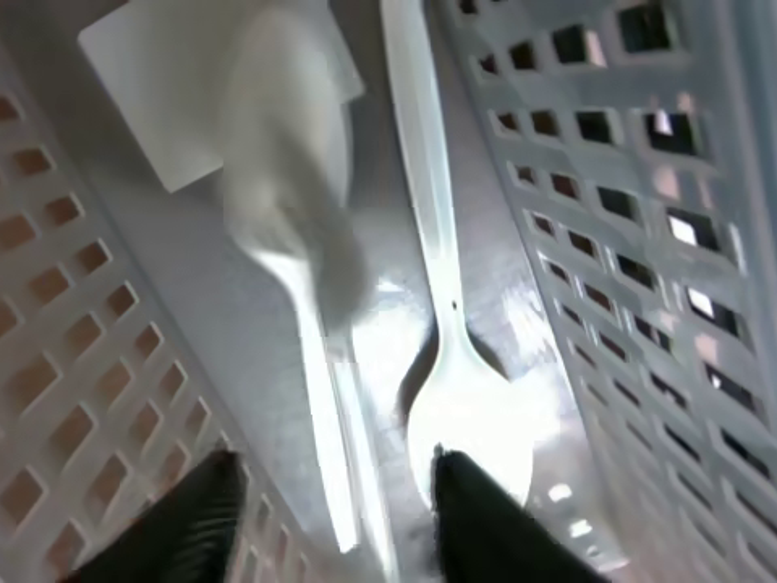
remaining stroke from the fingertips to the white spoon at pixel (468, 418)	6.4 centimeters.
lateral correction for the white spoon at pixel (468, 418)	Right.
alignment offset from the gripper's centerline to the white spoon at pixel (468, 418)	Right 4.5 centimeters, then down 3.9 centimeters.
